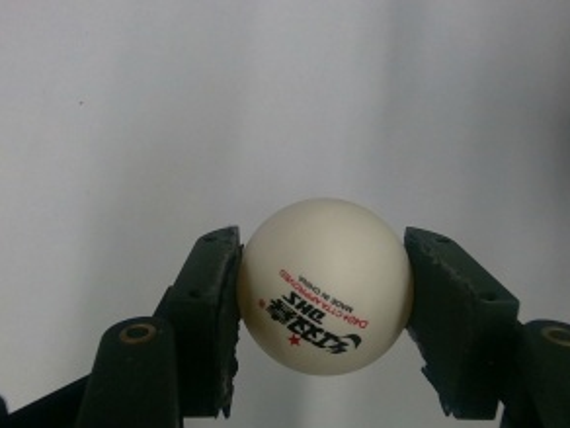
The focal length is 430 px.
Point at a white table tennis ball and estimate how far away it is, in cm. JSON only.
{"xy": [323, 288], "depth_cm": 7.3}
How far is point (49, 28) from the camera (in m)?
0.228
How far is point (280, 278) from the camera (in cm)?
7.6
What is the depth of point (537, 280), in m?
0.175
